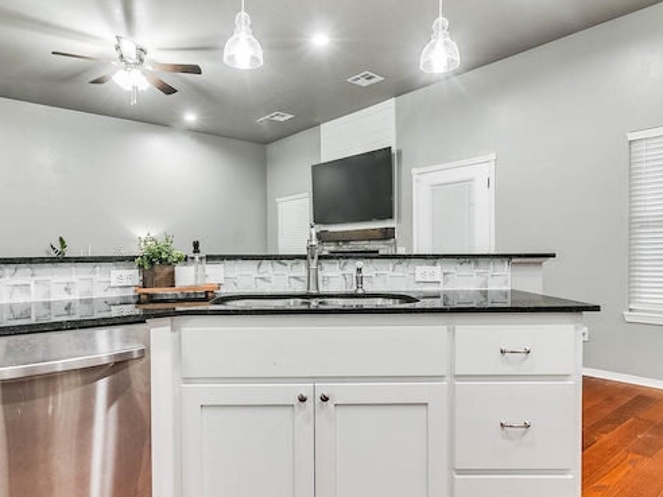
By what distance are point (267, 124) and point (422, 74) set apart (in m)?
2.41

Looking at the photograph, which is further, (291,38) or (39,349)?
(291,38)

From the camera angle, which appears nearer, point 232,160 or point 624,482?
point 624,482

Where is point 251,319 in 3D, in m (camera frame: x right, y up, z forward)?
(-0.23, -0.21, 1.20)

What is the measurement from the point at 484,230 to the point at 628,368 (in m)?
1.65

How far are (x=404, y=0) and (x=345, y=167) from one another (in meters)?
2.42

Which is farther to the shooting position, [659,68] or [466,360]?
[659,68]

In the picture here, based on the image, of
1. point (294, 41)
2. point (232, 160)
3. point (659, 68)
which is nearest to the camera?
point (659, 68)

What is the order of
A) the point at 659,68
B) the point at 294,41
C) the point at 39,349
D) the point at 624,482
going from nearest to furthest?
1. the point at 39,349
2. the point at 624,482
3. the point at 659,68
4. the point at 294,41

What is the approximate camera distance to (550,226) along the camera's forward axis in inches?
149

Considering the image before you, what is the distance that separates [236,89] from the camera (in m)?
4.87

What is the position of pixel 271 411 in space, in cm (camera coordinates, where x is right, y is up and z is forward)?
(-17, -47, 119)

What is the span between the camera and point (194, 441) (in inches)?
46.4

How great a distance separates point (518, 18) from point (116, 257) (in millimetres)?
3480

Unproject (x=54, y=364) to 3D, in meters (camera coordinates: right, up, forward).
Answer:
(-0.66, -0.28, 0.97)

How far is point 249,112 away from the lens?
561 cm

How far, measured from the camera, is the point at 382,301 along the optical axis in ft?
5.57

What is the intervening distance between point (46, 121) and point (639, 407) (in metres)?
6.45

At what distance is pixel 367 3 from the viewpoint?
3311 millimetres

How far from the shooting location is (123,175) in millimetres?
5673

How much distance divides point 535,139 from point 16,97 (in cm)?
554

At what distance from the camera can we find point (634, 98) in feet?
11.0

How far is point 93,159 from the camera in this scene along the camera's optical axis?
544cm
